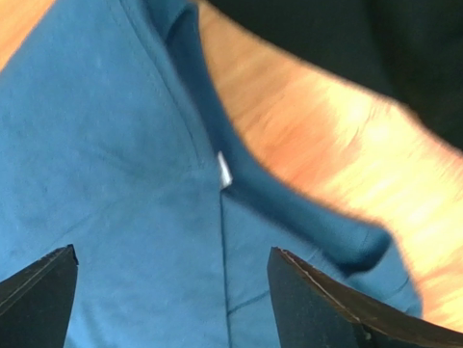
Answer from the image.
required lateral move for the teal t-shirt near (94, 155): left
lens-to-teal t-shirt near (94, 155) distance: 21.5 centimetres
